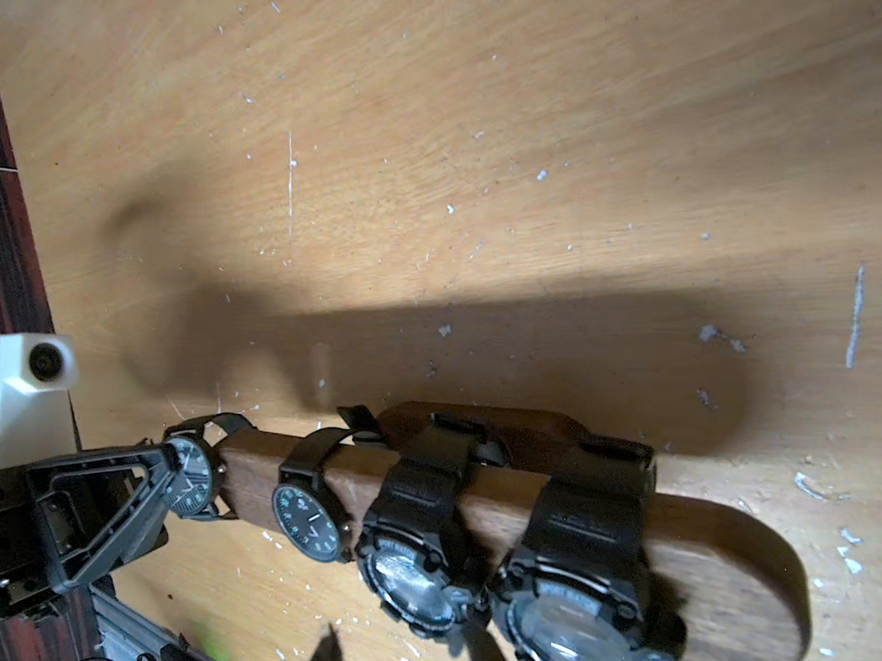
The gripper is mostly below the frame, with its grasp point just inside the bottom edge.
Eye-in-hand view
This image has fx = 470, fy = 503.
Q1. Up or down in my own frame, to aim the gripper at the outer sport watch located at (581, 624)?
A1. Down.

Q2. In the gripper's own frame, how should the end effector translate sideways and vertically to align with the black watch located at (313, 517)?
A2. Left 3.6 cm, down 4.5 cm.

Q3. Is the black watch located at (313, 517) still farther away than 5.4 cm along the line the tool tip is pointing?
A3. Yes.

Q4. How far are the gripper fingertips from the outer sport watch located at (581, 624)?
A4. 6.1 cm.

